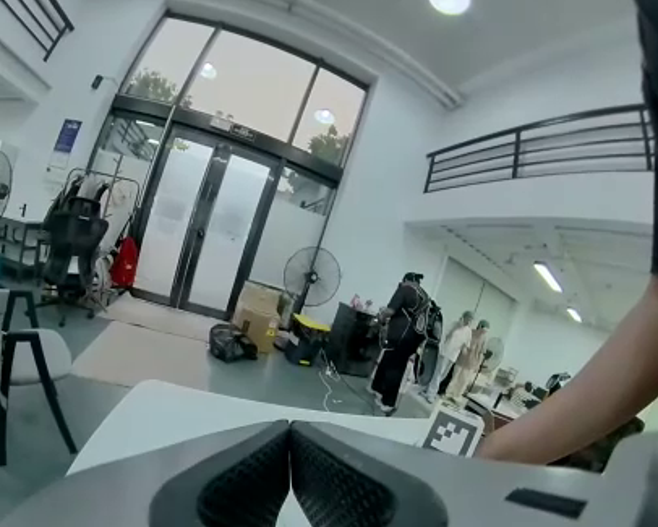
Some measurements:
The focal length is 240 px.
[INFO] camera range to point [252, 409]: 45.2 centimeters
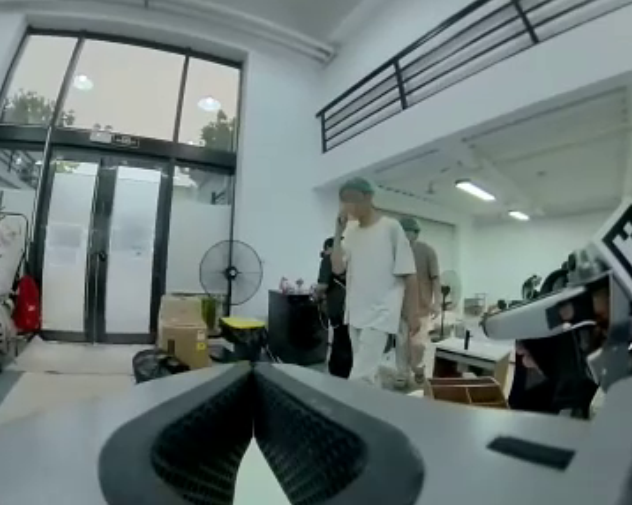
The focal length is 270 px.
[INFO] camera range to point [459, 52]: 225.4 centimeters
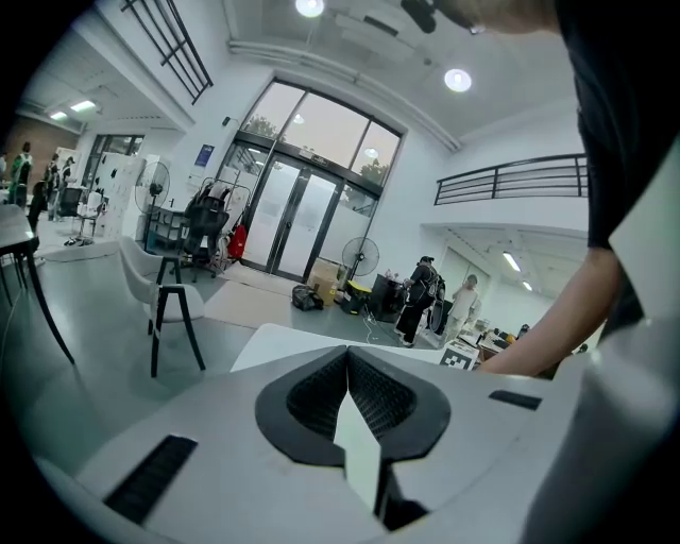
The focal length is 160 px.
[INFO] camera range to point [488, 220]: 209.0 centimeters
